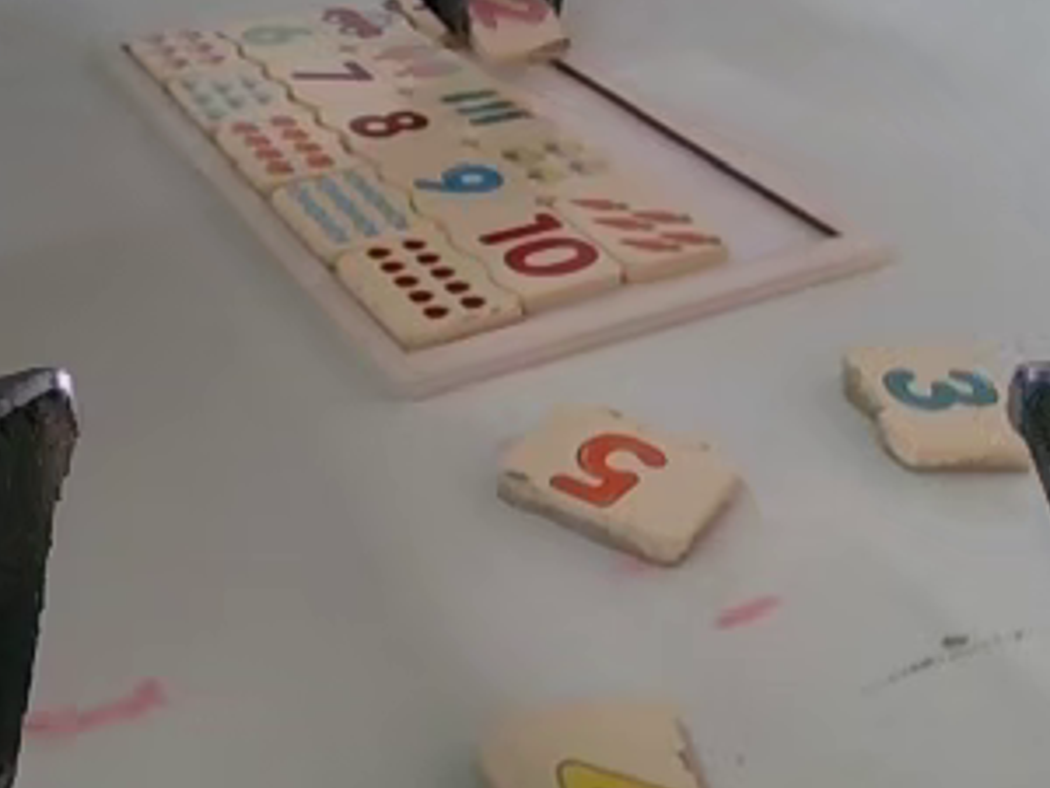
* **breadth of the number tile at (635, 488):** 3.6 cm
* **real distance the puzzle board at (292, 173) to the number tile at (635, 488):** 13.6 cm
